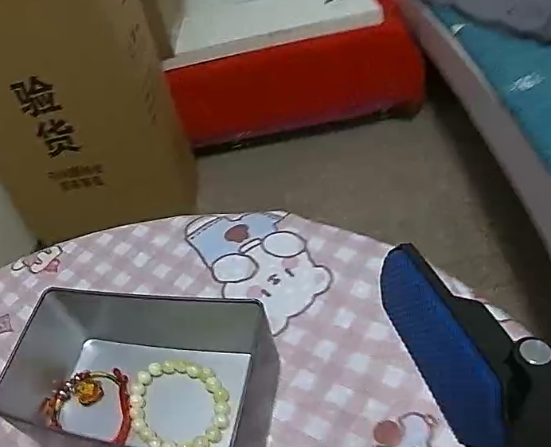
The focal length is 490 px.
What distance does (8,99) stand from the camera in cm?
98.8

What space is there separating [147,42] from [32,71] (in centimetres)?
34.1

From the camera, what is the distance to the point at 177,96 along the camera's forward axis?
4.626ft

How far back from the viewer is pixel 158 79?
122.9cm

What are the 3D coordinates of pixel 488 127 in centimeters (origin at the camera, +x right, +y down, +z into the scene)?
(49.2, -19.0, 103.6)

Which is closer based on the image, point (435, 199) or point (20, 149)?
point (20, 149)

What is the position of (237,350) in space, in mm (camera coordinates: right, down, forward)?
(-22, 83, 314)

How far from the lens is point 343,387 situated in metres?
0.292

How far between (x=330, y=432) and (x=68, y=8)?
3.001 feet

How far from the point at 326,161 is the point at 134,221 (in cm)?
61.3

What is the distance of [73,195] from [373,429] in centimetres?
112.3

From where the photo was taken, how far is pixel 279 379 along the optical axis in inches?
11.92

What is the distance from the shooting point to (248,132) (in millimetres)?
1540

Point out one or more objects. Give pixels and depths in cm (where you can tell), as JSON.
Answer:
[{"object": "red string bracelet", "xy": [87, 392]}, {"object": "pale green bead bracelet", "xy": [175, 366]}, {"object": "grey metal tin", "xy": [151, 301], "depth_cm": 28.1}, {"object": "pink checked cloth", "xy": [342, 348], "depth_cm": 30.9}, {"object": "tall cardboard box", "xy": [64, 86], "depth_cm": 98.4}]

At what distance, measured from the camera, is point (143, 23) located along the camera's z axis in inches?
45.89

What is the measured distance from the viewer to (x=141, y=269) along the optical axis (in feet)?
1.262

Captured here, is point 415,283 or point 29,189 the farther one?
point 29,189

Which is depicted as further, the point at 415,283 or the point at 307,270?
the point at 307,270
